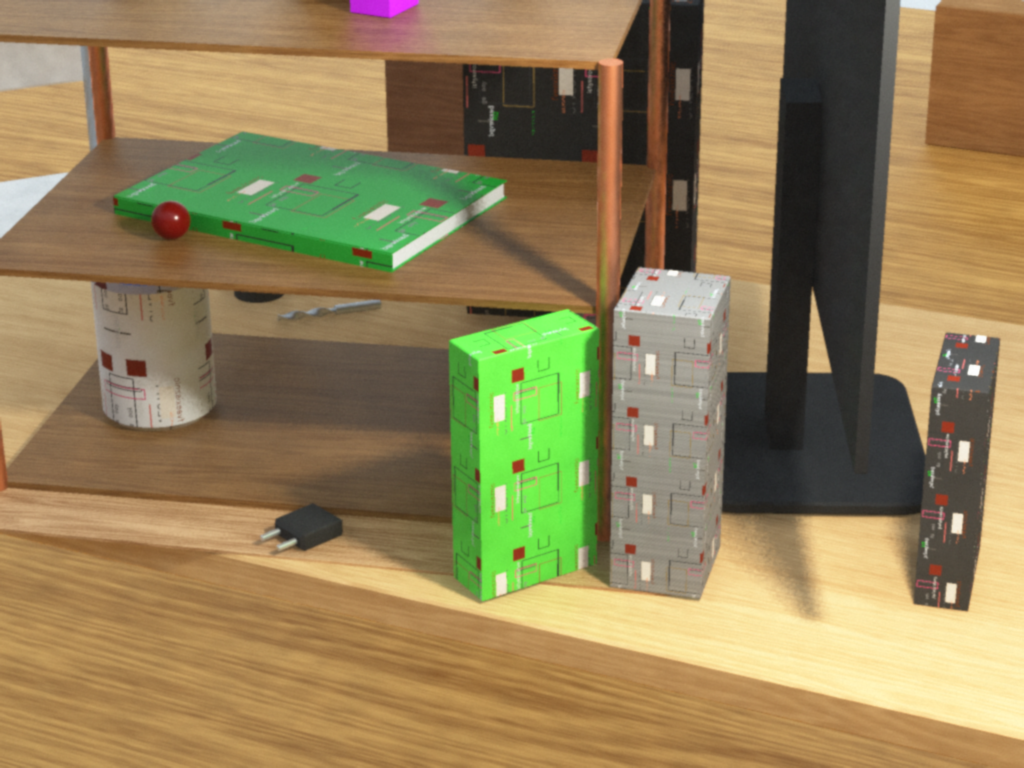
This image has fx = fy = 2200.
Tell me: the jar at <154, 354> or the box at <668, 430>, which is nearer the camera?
The box, it seems.
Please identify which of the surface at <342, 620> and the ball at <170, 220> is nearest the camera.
The ball at <170, 220> is nearer the lens.
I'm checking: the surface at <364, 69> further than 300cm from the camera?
Yes.
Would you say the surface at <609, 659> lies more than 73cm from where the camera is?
Yes.
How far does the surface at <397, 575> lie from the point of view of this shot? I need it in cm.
Maybe 150cm.
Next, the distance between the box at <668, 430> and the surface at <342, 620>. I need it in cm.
My estimate is 182cm.
